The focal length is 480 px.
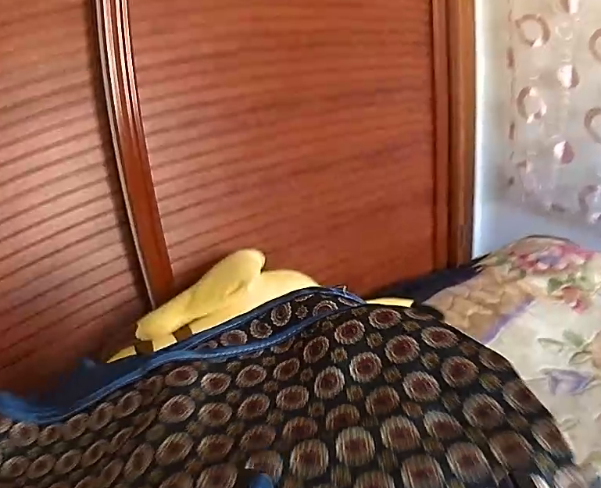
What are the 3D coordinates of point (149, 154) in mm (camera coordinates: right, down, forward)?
(-232, -145, 714)

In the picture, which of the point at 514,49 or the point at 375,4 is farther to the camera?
the point at 514,49

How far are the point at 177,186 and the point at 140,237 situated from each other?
99mm

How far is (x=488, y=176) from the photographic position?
6.355 feet

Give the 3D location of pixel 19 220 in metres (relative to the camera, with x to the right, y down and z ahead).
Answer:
(-0.409, -0.058, 0.621)

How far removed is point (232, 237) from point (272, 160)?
0.154m

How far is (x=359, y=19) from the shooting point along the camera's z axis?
917 mm

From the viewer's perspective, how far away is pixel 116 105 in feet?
2.189

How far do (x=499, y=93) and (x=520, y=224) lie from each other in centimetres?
56.0

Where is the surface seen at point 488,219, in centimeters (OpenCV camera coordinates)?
(79.8, -13.0, 197.9)

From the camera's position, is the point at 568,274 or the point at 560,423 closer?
the point at 560,423

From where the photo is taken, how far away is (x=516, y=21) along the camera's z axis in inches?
64.55

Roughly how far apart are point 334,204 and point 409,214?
0.810ft

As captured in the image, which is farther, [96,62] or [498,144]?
[498,144]

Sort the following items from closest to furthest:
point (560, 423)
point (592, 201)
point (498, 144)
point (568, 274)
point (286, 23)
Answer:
point (560, 423)
point (286, 23)
point (568, 274)
point (592, 201)
point (498, 144)

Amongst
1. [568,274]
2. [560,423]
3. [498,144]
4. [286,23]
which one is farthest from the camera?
[498,144]

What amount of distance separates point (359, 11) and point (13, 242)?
2.449 ft

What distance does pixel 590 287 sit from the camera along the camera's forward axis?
0.921 m

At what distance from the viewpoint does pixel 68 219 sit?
0.669m

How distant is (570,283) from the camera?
938mm

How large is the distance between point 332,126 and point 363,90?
0.371 feet

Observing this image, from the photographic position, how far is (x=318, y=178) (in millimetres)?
942

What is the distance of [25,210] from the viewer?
0.623m
